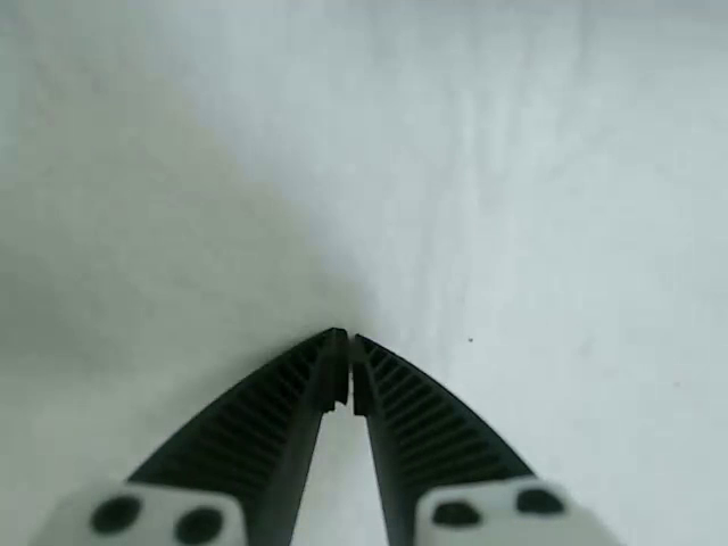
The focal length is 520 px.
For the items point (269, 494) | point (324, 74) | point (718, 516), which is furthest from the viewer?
point (718, 516)

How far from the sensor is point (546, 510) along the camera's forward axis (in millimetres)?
75

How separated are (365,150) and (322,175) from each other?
1.1 cm

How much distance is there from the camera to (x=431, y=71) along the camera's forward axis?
0.110 m

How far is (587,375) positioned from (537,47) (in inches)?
3.40

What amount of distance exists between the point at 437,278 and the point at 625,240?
0.048m

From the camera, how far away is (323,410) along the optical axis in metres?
0.116

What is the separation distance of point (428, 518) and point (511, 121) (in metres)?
0.083

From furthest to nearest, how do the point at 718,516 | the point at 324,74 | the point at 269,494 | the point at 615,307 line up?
the point at 718,516 → the point at 615,307 → the point at 324,74 → the point at 269,494

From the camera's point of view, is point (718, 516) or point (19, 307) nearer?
point (19, 307)

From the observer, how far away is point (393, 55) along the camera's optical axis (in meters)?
0.109

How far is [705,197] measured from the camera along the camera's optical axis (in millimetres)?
127

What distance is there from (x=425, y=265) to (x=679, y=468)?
10.8 cm

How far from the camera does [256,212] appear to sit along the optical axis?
119 mm

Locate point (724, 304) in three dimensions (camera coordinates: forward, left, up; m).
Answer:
(0.139, -0.099, -0.010)

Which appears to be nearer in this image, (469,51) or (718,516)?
(469,51)

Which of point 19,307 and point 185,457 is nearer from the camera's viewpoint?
point 185,457

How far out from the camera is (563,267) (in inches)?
5.09

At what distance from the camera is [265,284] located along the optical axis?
0.125 metres

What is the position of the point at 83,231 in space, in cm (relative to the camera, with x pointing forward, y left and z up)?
(11.7, 6.2, 0.8)

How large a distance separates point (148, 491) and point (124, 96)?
7.9cm

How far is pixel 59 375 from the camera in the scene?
0.126 metres

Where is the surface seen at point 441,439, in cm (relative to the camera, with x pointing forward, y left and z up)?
(9.3, -1.5, -3.1)
